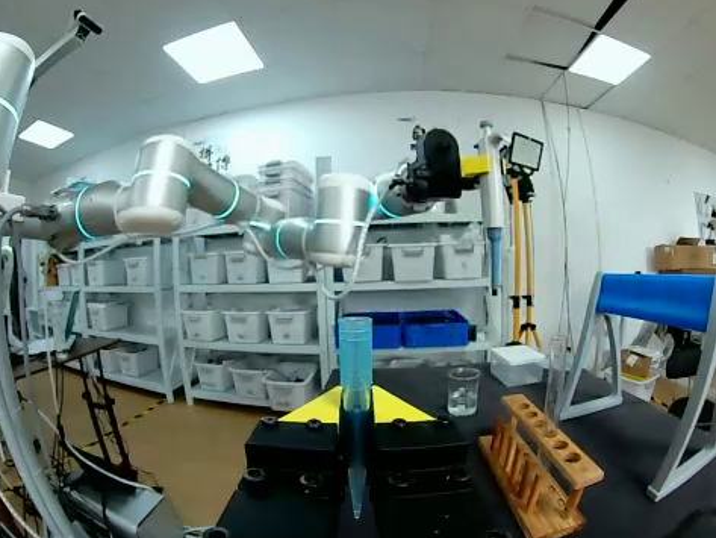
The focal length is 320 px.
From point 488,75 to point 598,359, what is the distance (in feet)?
8.696

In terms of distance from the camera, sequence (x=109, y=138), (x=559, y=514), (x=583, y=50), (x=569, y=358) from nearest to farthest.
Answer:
(x=559, y=514), (x=583, y=50), (x=569, y=358), (x=109, y=138)

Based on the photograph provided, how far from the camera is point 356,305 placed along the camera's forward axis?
2.560 m

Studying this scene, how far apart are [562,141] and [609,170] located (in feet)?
2.077

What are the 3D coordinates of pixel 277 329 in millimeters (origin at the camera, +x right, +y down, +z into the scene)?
(-550, 413, 2115)

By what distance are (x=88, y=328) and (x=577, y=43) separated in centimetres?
493.5

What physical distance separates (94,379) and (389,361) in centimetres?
268.2

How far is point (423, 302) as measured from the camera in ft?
8.265

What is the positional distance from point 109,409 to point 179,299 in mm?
1174

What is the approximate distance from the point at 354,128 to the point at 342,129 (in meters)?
0.106

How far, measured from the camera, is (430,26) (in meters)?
1.665

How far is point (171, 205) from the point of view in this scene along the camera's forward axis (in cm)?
49.8

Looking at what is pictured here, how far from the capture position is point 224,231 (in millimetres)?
2145

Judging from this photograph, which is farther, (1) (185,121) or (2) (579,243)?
(1) (185,121)

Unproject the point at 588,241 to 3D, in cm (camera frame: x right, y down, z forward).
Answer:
(214.0, -26.3, 240.7)

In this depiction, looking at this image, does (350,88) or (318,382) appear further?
(350,88)

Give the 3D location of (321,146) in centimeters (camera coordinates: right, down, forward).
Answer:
(-31.3, -105.7, 260.3)

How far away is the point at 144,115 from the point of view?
7.941ft

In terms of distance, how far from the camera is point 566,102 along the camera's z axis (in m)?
2.342

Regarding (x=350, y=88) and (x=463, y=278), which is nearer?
(x=463, y=278)

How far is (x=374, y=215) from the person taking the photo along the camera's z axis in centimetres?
63.0

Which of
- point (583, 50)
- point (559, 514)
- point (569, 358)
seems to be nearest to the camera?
point (559, 514)

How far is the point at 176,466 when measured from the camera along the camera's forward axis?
4.274 ft
